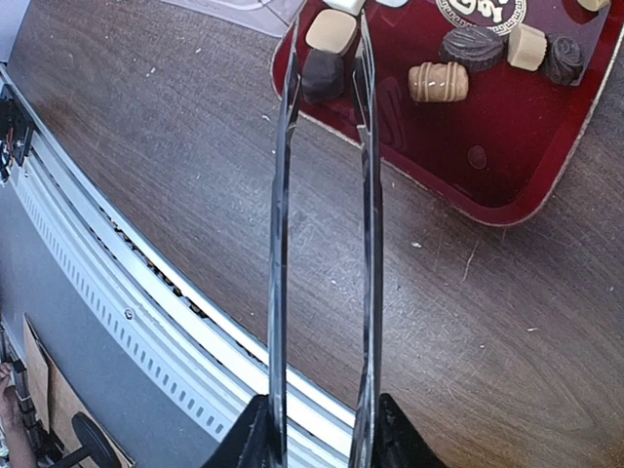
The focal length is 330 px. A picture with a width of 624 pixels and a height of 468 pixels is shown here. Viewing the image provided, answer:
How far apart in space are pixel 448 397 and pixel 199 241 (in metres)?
0.205

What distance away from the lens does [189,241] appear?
0.237 meters

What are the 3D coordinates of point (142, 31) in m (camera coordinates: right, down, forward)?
(-0.157, -0.180, 0.232)

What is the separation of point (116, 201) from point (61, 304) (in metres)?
0.197

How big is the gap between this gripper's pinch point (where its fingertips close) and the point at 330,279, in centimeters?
11.3

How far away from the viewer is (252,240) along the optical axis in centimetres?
21.8

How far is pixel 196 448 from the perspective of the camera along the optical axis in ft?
0.891

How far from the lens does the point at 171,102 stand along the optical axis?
0.228 m

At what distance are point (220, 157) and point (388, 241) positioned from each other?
125mm

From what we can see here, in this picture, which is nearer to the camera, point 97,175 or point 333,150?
point 333,150

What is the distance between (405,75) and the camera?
0.548 ft

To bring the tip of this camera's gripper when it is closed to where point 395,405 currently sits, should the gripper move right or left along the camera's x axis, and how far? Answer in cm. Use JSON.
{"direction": "right", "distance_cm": 2.0}

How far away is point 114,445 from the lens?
0.332 metres

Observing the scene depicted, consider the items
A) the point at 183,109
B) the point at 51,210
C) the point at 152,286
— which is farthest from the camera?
the point at 51,210

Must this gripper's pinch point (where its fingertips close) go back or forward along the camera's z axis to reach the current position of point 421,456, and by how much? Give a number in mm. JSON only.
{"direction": "back", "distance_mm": 35}

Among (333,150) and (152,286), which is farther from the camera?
(152,286)

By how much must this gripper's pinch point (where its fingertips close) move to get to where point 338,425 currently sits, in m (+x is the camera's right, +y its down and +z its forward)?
(0.015, 0.089, 0.123)

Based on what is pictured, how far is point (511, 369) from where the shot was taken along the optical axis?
0.169 metres

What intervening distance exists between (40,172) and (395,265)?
1.426ft

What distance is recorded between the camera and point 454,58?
0.146 m

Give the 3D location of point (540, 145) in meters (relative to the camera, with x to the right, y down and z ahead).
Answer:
(0.121, -0.046, 0.147)

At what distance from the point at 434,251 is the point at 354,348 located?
0.264ft

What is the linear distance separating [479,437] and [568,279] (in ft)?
0.405

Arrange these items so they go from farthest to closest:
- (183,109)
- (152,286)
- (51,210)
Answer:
(51,210) → (152,286) → (183,109)

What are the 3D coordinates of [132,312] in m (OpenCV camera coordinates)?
(-0.171, 0.075, 0.269)

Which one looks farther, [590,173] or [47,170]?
[47,170]

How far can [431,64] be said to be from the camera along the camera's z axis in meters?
0.150
